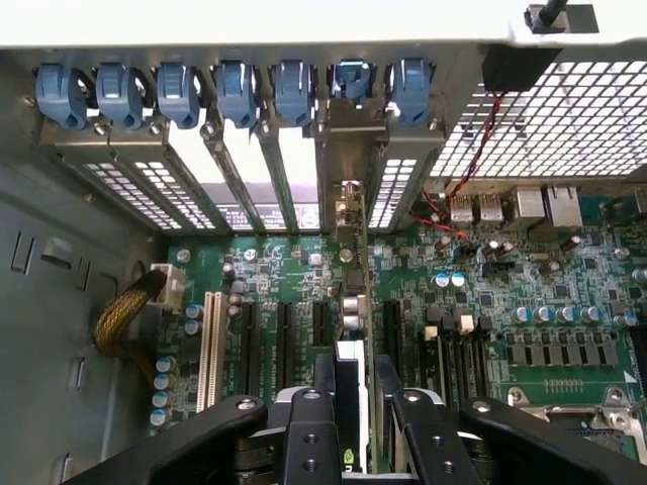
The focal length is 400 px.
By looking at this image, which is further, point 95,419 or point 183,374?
point 183,374

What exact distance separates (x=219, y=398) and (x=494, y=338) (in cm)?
15.9

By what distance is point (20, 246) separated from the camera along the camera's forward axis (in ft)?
0.454

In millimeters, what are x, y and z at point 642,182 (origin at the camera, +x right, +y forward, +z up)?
(181, 223, 37)

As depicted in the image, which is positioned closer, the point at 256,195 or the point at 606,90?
the point at 606,90

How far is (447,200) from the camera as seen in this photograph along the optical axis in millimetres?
232

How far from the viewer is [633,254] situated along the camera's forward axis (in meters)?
0.243

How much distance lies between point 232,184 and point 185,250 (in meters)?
0.083

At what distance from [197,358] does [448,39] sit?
199mm

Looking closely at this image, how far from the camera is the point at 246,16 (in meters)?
0.107

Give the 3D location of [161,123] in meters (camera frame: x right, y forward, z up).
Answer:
(-0.059, 0.145, 0.045)

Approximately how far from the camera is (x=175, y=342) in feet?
0.750

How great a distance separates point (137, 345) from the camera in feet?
0.693

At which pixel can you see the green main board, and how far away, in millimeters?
(526,293), 236 millimeters

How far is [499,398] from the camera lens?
0.219 meters

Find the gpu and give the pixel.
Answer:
(351, 375)

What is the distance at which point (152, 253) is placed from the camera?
9.34 inches

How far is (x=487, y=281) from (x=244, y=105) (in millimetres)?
177

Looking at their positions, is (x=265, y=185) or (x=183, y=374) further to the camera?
(x=183, y=374)
